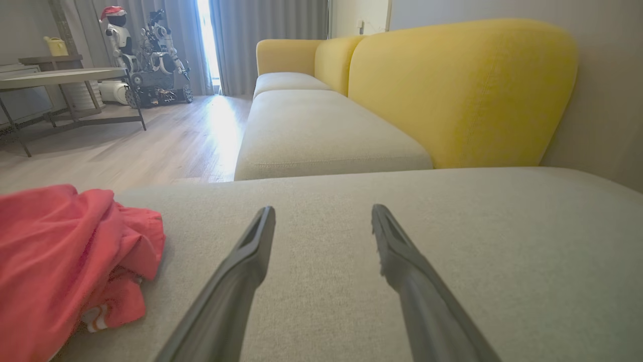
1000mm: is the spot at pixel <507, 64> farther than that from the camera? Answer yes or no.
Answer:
no
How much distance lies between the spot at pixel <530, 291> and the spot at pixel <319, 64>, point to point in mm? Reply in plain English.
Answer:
The direct distance between the spot at pixel <530, 291> and the spot at pixel <319, 64> works out to 2523mm.
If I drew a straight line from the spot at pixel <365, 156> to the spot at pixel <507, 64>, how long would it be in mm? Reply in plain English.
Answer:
The Euclidean distance from the spot at pixel <365, 156> to the spot at pixel <507, 64> measures 389mm.
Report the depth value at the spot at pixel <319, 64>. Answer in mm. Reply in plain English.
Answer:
The distance between the lens and the spot at pixel <319, 64> is 2364mm.
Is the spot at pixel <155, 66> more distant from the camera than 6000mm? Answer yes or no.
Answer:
no
